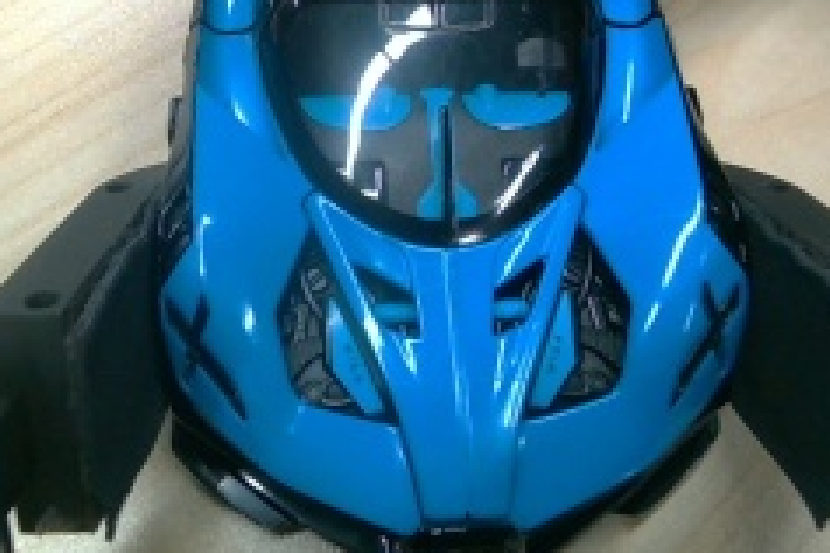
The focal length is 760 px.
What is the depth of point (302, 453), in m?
0.072
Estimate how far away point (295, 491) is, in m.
0.074
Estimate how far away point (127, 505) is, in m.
0.095
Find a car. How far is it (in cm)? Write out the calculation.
Location: (453, 288)
Edge pixels: (156, 247), (711, 150)
Span in pixels = √((711 − 156)² + (247 − 150)²) = 563 px
True span ≈ 6.0 cm
Depth = focal length × true span ÷ span in pixels = 760 × 6.0 ÷ 563 = 8.1 cm
